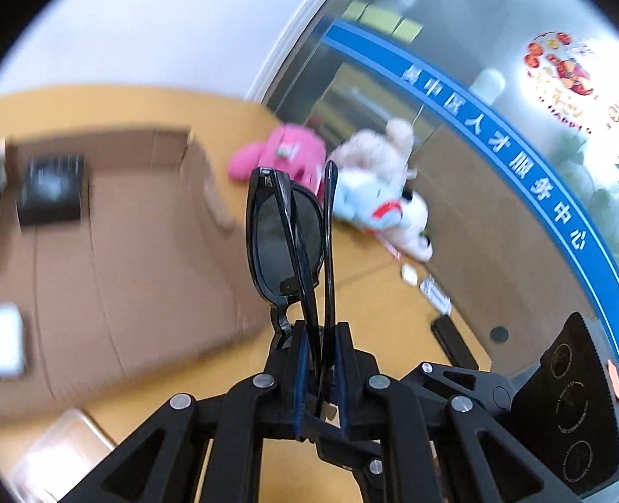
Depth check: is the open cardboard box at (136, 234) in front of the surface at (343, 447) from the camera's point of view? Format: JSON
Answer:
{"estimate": false}
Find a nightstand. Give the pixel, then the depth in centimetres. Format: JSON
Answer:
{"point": null, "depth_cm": null}
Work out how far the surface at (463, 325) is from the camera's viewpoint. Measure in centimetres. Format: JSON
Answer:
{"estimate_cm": 59.9}
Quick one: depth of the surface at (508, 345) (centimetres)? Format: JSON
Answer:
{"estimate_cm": 55.1}
